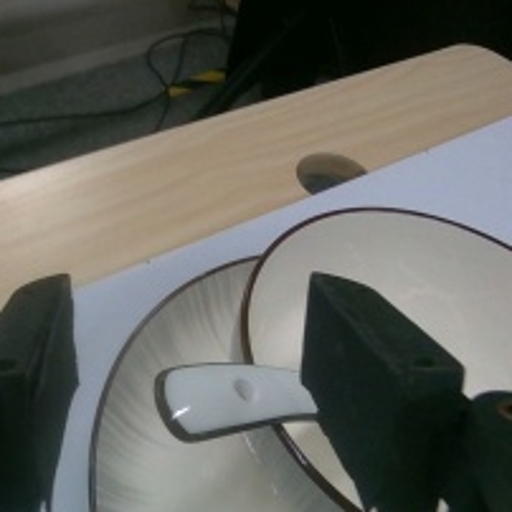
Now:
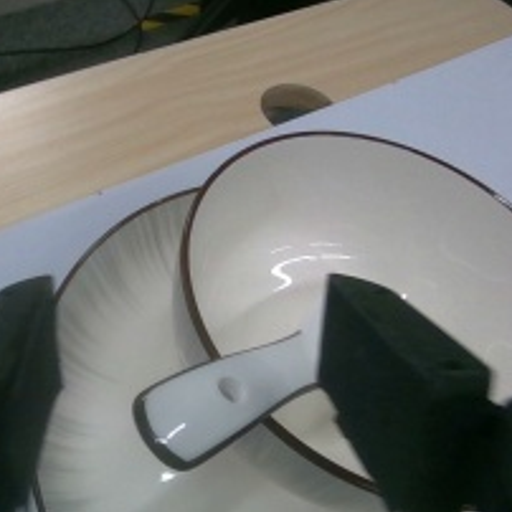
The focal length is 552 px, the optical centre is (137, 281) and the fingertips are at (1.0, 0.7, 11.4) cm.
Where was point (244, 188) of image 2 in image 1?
[297, 262]
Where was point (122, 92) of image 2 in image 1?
[163, 164]
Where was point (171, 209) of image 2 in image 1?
[220, 280]
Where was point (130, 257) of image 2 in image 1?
[183, 326]
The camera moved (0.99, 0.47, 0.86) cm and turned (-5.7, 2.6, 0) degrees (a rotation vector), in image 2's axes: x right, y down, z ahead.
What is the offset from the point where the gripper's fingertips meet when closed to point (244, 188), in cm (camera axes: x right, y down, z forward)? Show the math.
Match in image 1: (297, 262)
Lens distortion: small
Corrected for the turn = (297, 262) rotated by (5.7, -2.6, 0) degrees = (271, 207)
Shift in x = 271 - 244 = 27 px
Pixels from centre = 271 - 137 = 134 px
Depth = (focal length × move right - pixels from centre × move ahead) / shift = (552 × 0.99 - 134 × 0.86) / 27 = (546.48 - 115.24) / 27 = 431.24 / 27 = 16.0 cm
Right of the camera = (x - centre x) × depth / focal length = (244 - 137) × 16.0 / 552 = 3.1 cm
Down from the camera = (y - centre y) × depth / focal length = (188 - 281) × 16.0 / 552 = -2.7 cm
From the fingertips = (right, down, depth) - fingertips = (3.1, -2.7, 16.0) - (1.0, 0.7, 11.4) = (2.1, -3.4, 4.6) cm
Is that point where the fingertips would close? no
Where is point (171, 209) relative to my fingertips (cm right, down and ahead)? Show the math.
Match in image 1: (220, 280)
Lens distortion: small
Corrected for the turn = (220, 280) rotated by (5.7, -2.6, 0) degrees = (195, 225)
Shift in x = 195 - 171 = 24 px
Pixels from centre = 195 - 137 = 58 px
Depth = (focal length × move right - pixels from centre × move ahead) / shift = (552 × 0.99 - 58 × 0.86) / 24 = (546.48 - 49.88) / 24 = 496.6 / 24 = 20.7 cm
Right of the camera = (x - centre x) × depth / focal length = (171 - 137) × 20.7 / 552 = 1.3 cm
Down from the camera = (y - centre y) × depth / focal length = (209 - 281) × 20.7 / 552 = -2.7 cm
From the fingertips = (right, down, depth) - fingertips = (1.3, -2.7, 20.7) - (1.0, 0.7, 11.4) = (0.3, -3.4, 9.3) cm
Is that point where the fingertips would close? no
